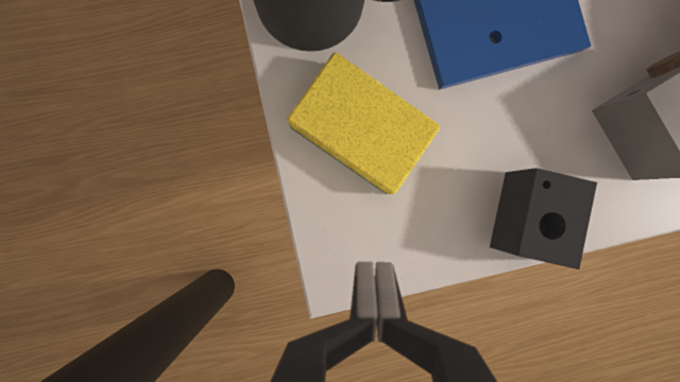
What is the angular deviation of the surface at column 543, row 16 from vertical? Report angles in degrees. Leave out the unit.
90

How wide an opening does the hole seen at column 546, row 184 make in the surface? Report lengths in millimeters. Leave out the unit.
6

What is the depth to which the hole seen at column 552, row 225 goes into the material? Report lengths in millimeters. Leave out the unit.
21

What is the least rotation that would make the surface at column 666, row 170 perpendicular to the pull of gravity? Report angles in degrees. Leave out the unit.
90

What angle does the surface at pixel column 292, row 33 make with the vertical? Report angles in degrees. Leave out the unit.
0

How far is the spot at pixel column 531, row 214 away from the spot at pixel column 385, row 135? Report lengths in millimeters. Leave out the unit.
113

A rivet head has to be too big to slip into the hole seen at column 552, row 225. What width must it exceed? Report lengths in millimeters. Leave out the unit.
19

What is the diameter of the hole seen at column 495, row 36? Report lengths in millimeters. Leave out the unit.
10

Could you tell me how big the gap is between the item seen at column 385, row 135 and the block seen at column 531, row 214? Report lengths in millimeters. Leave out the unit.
67

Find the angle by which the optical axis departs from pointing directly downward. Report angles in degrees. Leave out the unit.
3

